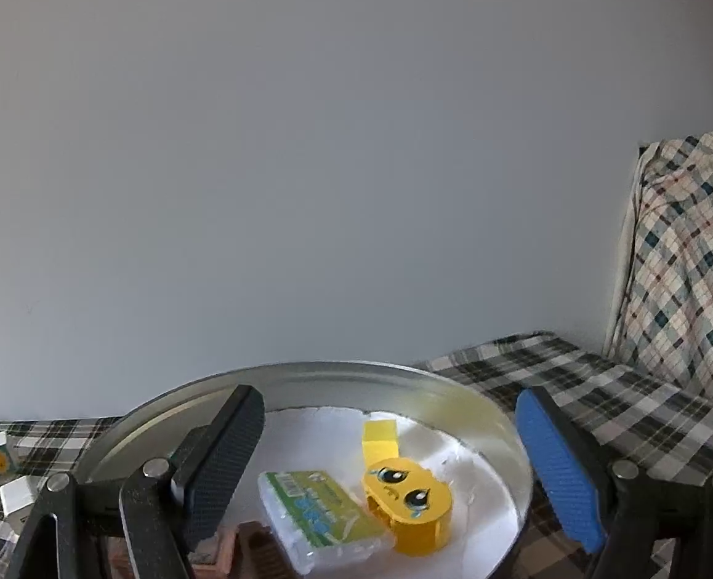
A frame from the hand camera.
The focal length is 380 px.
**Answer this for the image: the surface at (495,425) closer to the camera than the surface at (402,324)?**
Yep

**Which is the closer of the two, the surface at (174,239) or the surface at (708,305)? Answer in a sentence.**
Of the surface at (174,239) and the surface at (708,305), the one in front from the camera's view is the surface at (174,239).

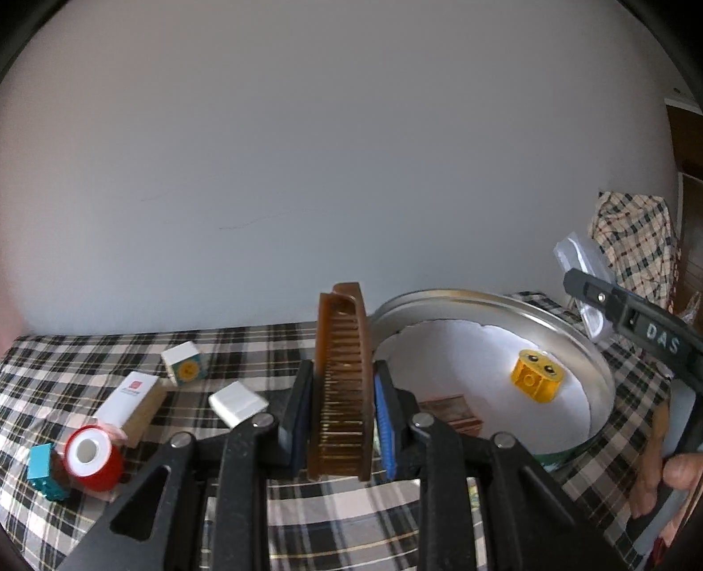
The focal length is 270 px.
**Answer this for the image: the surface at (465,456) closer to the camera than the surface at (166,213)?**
Yep

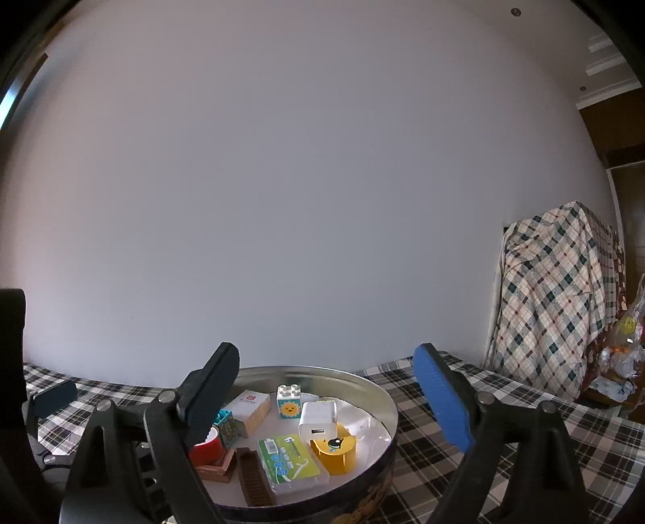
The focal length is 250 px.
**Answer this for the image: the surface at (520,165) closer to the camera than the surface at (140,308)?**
Nope

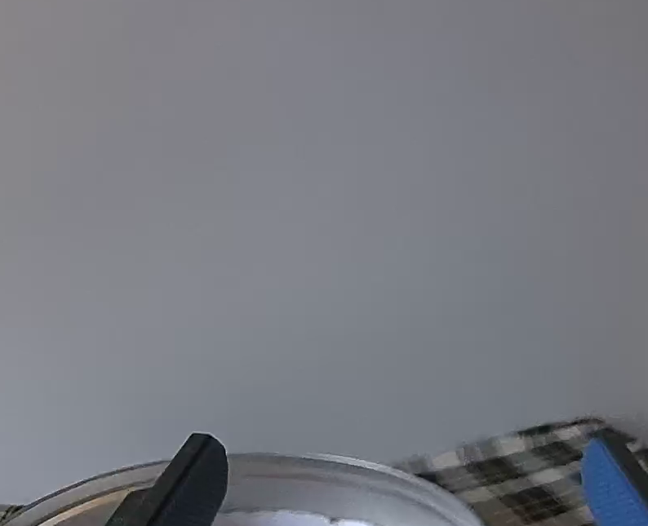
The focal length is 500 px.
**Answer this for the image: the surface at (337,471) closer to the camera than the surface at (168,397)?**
Yep

